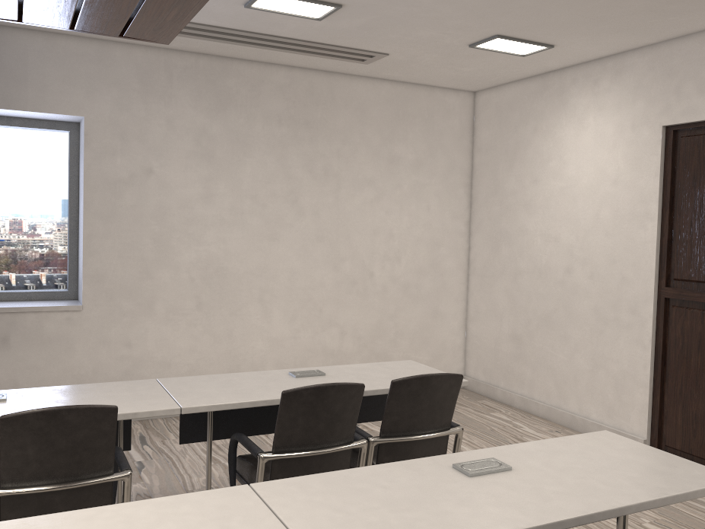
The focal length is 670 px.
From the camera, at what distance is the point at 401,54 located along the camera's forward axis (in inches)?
207

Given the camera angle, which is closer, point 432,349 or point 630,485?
point 630,485

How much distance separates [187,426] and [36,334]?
2150 mm

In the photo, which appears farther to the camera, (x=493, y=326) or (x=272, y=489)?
(x=493, y=326)

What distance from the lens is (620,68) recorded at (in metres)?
5.04

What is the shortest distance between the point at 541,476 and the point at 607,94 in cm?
380

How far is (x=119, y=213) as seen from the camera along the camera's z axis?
5.19 m

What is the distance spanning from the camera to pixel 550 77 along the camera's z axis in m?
5.69

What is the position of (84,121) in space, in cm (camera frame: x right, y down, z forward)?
(-202, -107, 504)

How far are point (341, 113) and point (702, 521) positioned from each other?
4.09 metres

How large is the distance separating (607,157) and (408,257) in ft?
6.65

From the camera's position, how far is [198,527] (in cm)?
177

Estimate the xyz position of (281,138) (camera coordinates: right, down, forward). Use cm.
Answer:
(-60, -108, 575)

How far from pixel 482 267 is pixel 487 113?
4.83ft

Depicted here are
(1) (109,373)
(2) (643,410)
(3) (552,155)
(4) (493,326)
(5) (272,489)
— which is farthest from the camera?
(4) (493,326)

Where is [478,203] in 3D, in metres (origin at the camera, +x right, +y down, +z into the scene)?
(1.23, -0.59, 6.57)

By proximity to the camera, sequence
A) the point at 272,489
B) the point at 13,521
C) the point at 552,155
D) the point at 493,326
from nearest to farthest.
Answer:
the point at 13,521, the point at 272,489, the point at 552,155, the point at 493,326

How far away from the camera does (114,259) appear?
520cm

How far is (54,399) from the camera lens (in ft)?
9.72

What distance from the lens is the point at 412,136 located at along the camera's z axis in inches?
249

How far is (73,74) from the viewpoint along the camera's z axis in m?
4.98

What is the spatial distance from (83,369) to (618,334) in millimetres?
4058

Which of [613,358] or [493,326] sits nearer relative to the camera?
[613,358]
